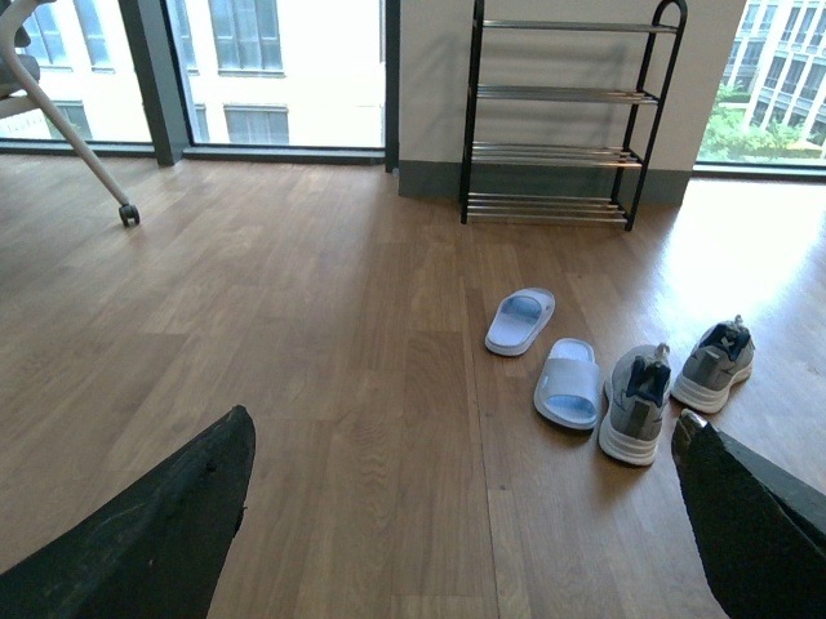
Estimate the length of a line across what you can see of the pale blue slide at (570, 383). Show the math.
Actual size ≈ 9.8 cm
Endpoints: (540, 377), (600, 389)
Size in the image = √((600 - 540)² + (389 - 377)²) = 61 px
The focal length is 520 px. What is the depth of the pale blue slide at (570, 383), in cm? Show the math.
Distance = focal length · actual size / size in the image = 520 · 9.8 / 61 = 83.5 cm
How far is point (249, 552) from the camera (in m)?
0.61
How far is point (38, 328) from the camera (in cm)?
101.0
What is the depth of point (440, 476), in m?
0.71
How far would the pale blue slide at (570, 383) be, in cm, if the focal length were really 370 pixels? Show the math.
Distance = focal length · actual size / size in the image = 370 · 9.8 / 61 = 59.4 cm
